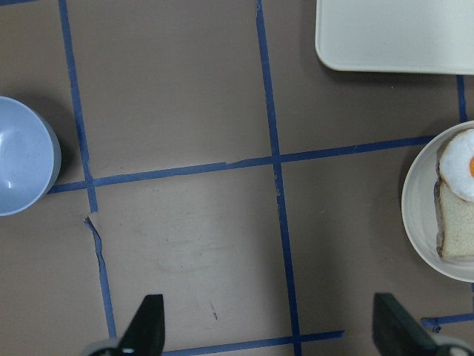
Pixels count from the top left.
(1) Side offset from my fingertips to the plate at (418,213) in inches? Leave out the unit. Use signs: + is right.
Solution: 8.4
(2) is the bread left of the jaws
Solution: no
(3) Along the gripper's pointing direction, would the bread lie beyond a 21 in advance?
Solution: no
